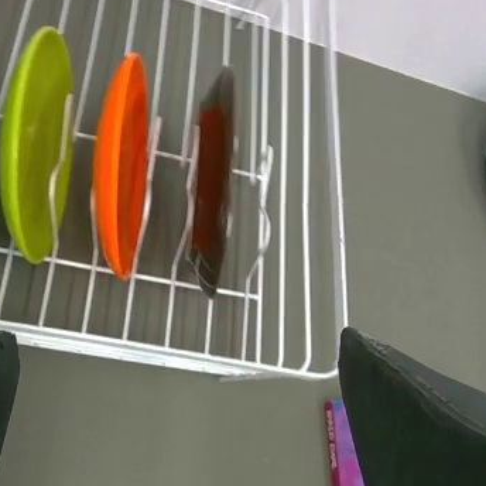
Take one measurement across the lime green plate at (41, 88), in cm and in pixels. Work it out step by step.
True size: about 13.2 cm
Opposite edges: (20, 248), (47, 27)
Size in the image = sqrt((47 - 20)^2 + (248 - 27)^2) = 223 px
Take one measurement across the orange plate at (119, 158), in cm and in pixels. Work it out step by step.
True size: about 12.7 cm
Opposite edges: (120, 65), (120, 277)
Size in the image = 277 - 65 = 212 px
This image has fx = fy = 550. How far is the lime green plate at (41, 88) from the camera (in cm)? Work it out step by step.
Depth = focal length * true size / size in the image = 550 * 13.2 / 223 = 32.6 cm
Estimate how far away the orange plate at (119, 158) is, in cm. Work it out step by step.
Depth = focal length * true size / size in the image = 550 * 12.7 / 212 = 32.9 cm
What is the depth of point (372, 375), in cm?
12.2
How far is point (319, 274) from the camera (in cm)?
48.6
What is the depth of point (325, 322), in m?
0.470
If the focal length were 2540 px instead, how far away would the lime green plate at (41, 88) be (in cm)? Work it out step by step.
Depth = focal length * true size / size in the image = 2540 * 13.2 / 223 = 150.3 cm
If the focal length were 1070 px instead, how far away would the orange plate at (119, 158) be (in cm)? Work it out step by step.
Depth = focal length * true size / size in the image = 1070 * 12.7 / 212 = 64.1 cm
